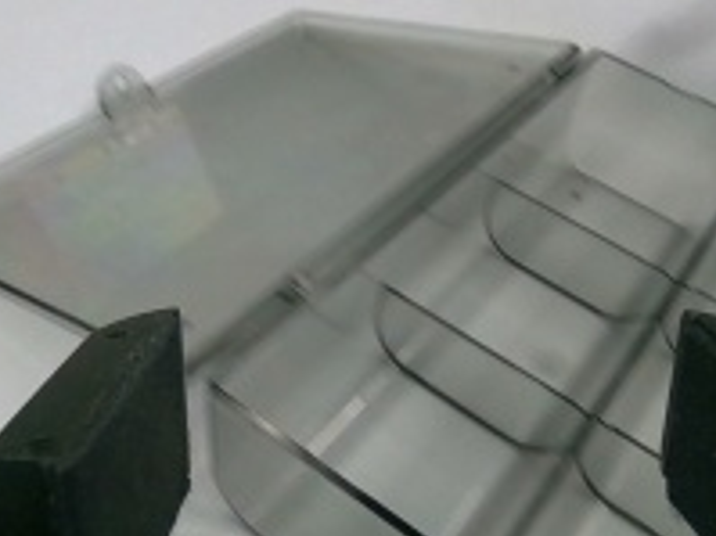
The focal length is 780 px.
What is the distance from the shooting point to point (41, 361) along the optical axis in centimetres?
19.8

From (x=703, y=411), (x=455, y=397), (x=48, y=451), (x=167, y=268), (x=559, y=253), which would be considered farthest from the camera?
(x=559, y=253)

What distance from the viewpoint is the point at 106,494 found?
72 mm

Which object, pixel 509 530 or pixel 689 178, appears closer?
pixel 509 530

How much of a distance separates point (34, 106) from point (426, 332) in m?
0.166

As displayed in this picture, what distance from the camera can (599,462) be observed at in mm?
199

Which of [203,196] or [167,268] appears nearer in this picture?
[167,268]

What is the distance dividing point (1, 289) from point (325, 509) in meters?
0.122

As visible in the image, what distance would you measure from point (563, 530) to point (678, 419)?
0.332 ft

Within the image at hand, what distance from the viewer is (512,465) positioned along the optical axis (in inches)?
7.69

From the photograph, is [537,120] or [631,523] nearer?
[631,523]

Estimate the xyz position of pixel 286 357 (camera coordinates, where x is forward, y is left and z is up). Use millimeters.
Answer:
(167, 15, -19)

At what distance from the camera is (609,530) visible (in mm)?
186

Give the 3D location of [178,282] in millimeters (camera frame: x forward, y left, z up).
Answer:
(224, 51, -4)

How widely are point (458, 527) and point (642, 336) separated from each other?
3.26 inches

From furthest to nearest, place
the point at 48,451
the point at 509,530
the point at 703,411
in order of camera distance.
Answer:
1. the point at 509,530
2. the point at 703,411
3. the point at 48,451

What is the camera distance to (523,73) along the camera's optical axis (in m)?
0.330

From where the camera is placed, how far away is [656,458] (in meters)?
0.202

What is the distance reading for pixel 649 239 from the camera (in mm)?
265

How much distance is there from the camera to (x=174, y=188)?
9.93 inches

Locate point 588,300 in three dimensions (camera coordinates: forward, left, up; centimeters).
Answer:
(23.8, -7.0, -1.0)

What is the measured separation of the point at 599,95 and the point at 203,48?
0.153 metres

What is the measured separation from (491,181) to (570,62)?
54 millimetres
